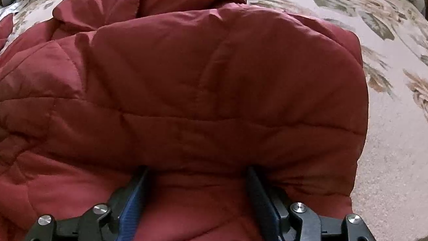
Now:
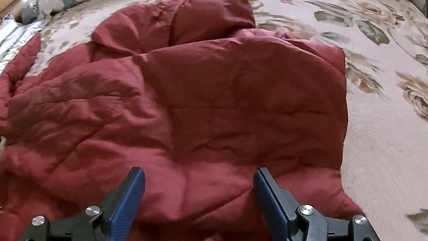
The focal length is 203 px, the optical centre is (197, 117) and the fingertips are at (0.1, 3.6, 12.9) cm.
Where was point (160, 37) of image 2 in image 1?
[128, 10]
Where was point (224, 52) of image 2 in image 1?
[197, 30]
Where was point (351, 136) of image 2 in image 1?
[363, 142]
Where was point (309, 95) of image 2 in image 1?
[315, 89]
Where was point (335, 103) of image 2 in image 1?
[349, 100]
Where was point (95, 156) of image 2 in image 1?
[36, 170]
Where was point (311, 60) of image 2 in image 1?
[321, 41]
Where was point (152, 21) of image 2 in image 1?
out of view
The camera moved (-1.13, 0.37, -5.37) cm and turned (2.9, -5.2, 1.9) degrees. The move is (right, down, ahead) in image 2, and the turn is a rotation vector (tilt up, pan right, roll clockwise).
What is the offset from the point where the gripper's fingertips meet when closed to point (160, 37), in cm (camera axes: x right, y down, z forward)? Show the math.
Match in image 1: (128, 10)
Lens distortion: too large to triangulate
Depth ≈ 24.4 cm
Right of the camera ≈ -4.7 cm
Down from the camera ≈ -10.2 cm
Offset = (right, down, depth) − fingertips = (-4.7, -10.2, 24.4) − (0.1, 3.6, 12.9) = (-4.8, -13.8, 11.5) cm
Between the fingers? no
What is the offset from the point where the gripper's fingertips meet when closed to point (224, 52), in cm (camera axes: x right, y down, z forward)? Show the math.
Match in image 1: (197, 30)
Lens distortion: too large to triangulate
Depth ≈ 15.7 cm
Right of the camera ≈ 2.2 cm
Down from the camera ≈ -5.3 cm
Offset = (right, down, depth) − fingertips = (2.2, -5.3, 15.7) − (0.1, 3.6, 12.9) = (2.1, -8.9, 2.8) cm
Between the fingers? no
